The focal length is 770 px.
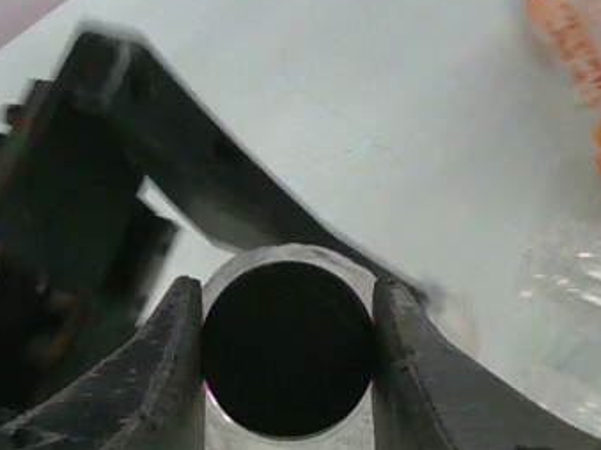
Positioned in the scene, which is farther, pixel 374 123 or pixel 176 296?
pixel 374 123

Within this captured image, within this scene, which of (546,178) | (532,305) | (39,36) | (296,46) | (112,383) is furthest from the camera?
(39,36)

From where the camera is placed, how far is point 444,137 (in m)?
0.550

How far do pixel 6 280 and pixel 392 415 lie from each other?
4.19 inches

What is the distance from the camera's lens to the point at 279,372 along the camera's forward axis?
0.422 ft

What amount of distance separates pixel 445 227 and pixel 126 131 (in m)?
0.356

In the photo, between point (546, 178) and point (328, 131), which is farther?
point (328, 131)

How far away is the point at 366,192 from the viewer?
544mm

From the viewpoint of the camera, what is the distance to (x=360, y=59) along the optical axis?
608 millimetres

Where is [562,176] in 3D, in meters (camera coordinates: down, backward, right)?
(-0.033, -0.510, 0.175)

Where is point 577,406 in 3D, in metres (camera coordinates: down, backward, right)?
(0.103, -0.436, 0.157)

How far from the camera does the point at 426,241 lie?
51.3cm

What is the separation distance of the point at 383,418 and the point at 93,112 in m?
0.103

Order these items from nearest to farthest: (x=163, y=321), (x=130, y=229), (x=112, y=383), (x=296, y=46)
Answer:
(x=112, y=383) → (x=163, y=321) → (x=130, y=229) → (x=296, y=46)

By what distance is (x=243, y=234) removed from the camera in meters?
0.216

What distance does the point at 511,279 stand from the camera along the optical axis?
484 millimetres

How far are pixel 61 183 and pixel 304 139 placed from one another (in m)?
0.403

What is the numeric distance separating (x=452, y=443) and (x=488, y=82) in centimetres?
52.0

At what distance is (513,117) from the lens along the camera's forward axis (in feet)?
1.782

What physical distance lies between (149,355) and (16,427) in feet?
0.082

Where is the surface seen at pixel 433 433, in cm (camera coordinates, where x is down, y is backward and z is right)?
(2.2, -8.1, 1.4)

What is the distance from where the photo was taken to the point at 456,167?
1.755 ft
